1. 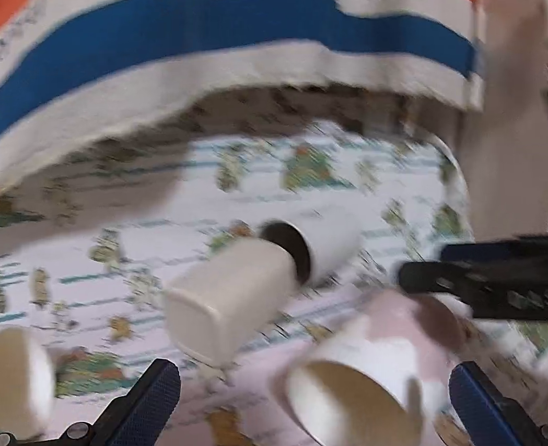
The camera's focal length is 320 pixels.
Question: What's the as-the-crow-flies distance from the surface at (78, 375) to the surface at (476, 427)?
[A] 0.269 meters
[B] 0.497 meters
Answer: A

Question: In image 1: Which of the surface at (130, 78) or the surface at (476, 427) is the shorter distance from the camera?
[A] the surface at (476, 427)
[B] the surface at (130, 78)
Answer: A

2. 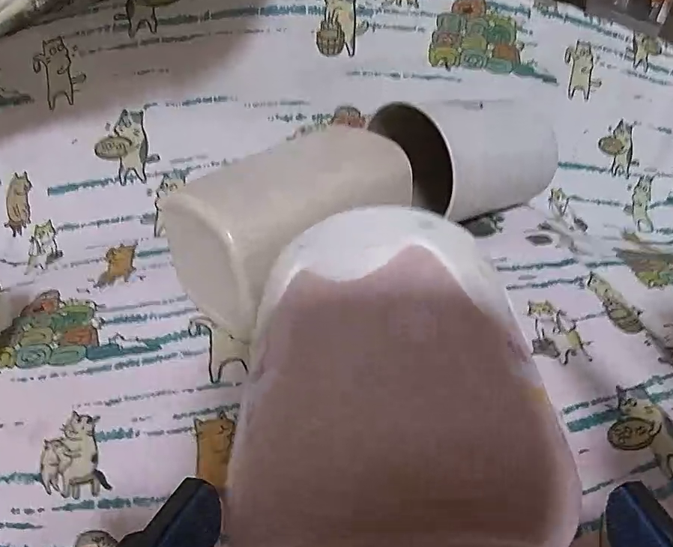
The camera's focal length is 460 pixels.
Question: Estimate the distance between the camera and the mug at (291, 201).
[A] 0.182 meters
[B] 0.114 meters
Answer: A

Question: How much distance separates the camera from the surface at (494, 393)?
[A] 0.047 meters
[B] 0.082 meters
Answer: B

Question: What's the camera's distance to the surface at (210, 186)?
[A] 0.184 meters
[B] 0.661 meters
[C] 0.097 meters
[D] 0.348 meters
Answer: A

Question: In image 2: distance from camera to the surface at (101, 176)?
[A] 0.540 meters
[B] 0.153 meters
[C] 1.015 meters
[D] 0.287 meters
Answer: D

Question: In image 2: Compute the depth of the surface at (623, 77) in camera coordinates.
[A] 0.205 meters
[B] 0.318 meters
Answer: B

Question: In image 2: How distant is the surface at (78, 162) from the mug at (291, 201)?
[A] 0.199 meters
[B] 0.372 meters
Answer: A

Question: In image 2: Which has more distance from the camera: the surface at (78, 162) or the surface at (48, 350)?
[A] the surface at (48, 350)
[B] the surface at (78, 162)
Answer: B

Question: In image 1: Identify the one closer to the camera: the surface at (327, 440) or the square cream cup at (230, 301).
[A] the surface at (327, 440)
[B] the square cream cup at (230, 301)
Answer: A

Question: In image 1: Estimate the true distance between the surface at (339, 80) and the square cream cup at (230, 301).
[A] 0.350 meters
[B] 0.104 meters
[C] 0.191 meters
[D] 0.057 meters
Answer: A

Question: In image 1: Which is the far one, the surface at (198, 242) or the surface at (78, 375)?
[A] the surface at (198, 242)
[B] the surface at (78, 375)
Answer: A

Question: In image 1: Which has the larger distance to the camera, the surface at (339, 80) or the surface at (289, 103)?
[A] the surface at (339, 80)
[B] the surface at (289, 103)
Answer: B

